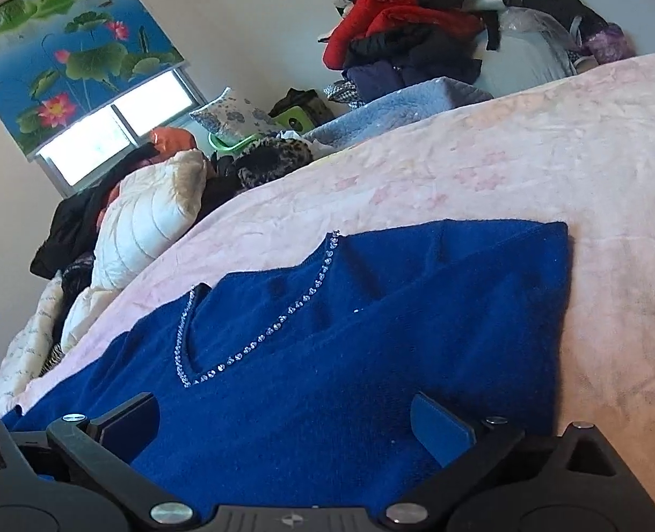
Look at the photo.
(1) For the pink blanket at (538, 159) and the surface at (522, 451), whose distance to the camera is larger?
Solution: pink blanket at (538, 159)
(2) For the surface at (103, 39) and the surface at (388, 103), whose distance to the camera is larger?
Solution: surface at (103, 39)
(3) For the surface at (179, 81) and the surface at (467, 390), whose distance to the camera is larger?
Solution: surface at (179, 81)
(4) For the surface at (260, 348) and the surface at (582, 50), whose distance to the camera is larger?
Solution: surface at (582, 50)
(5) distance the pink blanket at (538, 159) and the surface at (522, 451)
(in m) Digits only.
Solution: 0.24
